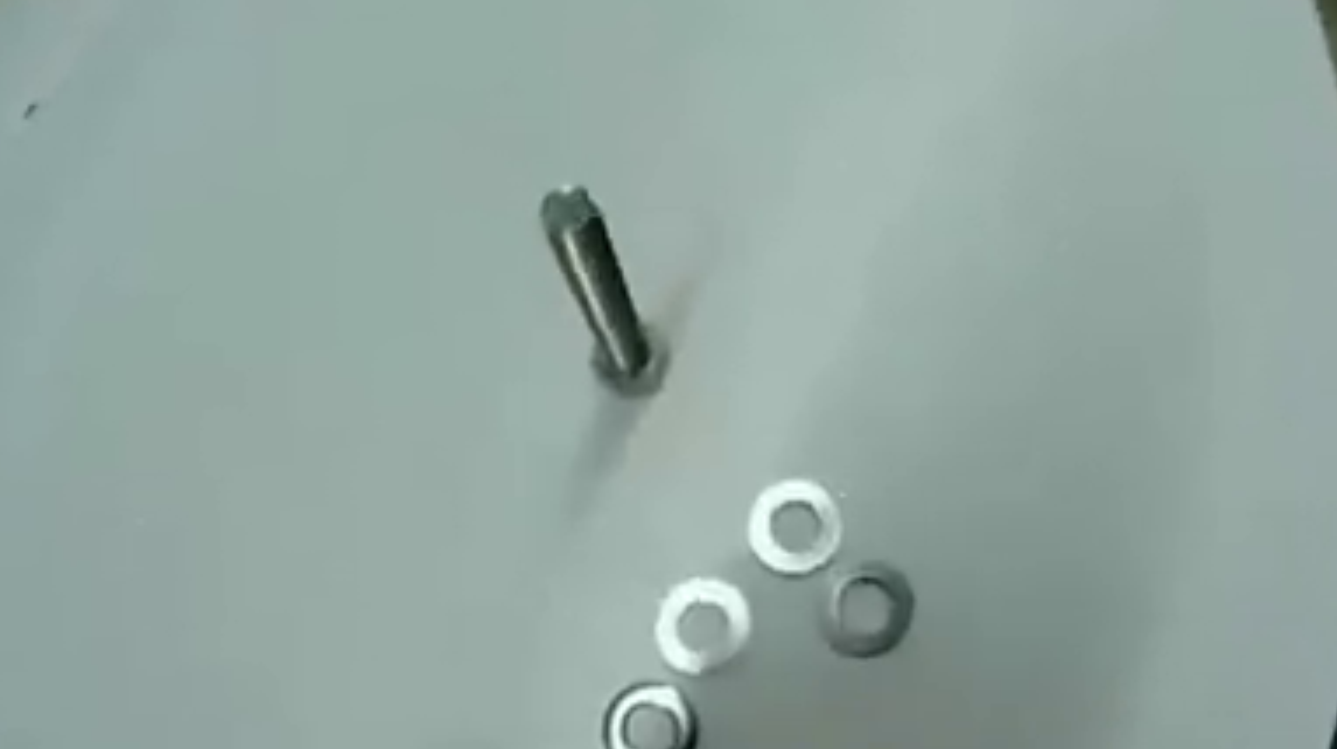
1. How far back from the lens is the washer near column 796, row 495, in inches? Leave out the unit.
6.2
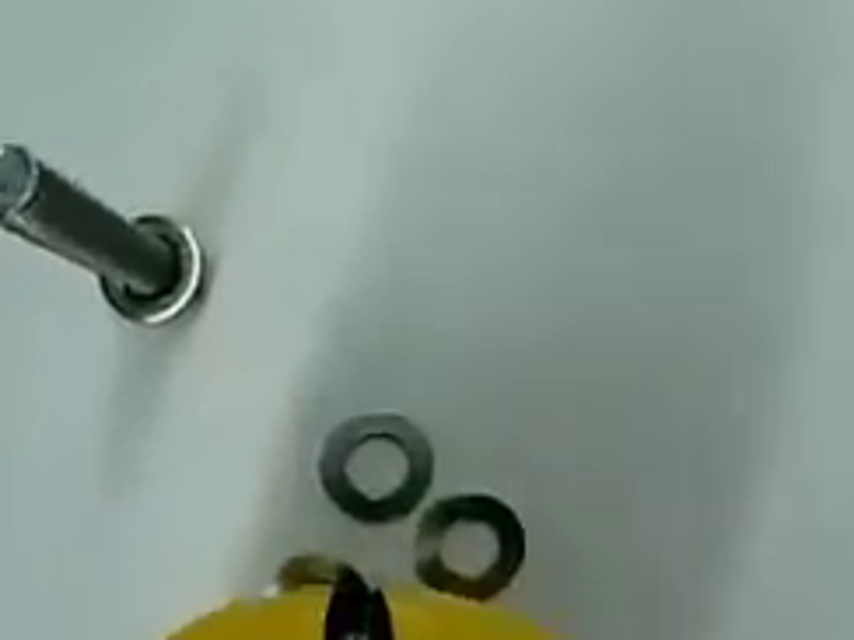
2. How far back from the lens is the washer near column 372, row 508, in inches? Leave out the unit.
5.0
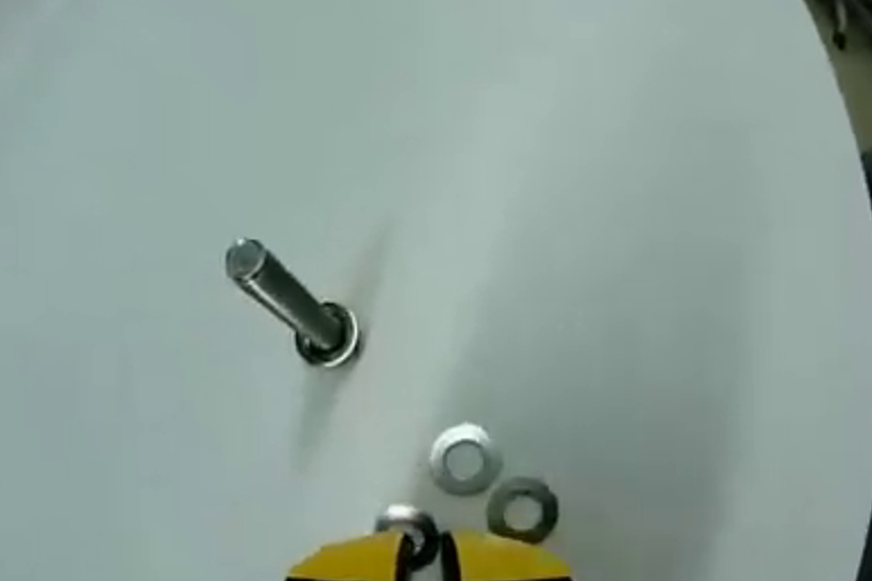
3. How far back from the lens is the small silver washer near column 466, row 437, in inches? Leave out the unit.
5.2
